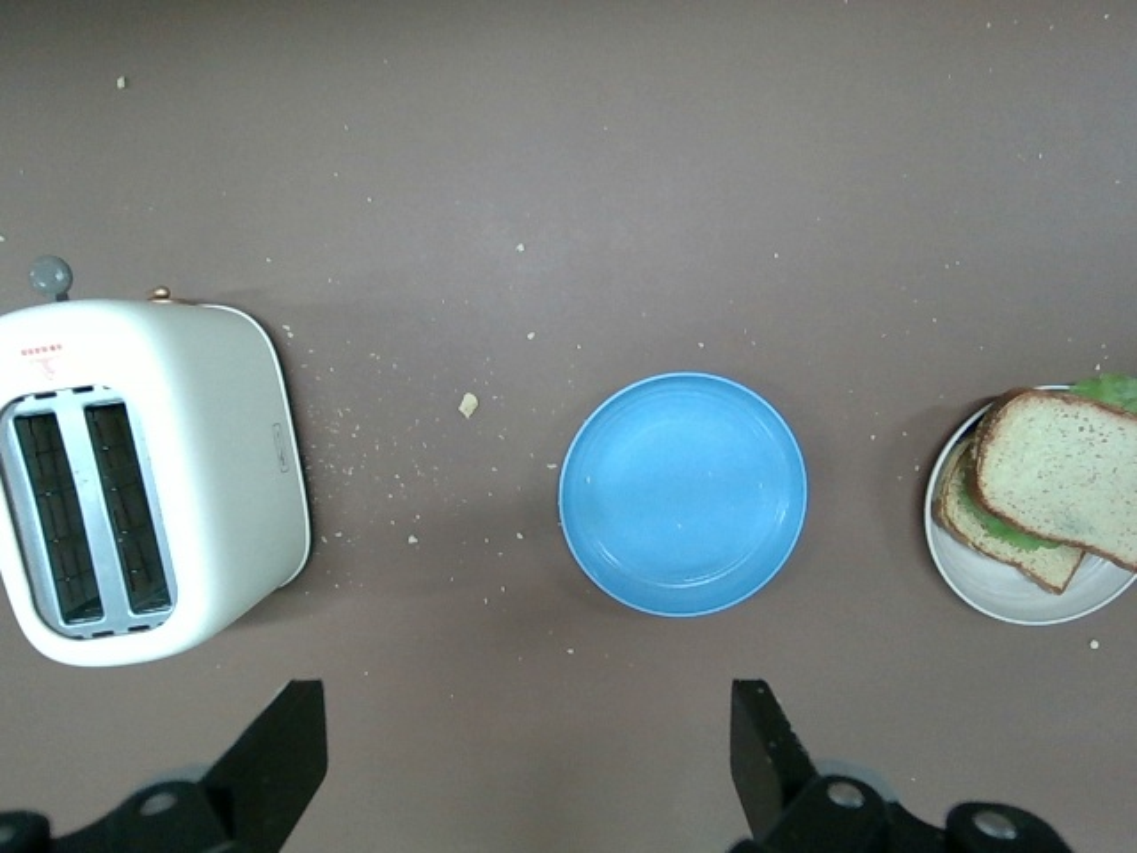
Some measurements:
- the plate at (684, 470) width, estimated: 19.7 centimetres
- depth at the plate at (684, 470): 56.2 centimetres
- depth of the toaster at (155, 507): 40.1 centimetres
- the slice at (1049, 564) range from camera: 56.2 centimetres
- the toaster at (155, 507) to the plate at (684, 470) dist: 37.3 centimetres
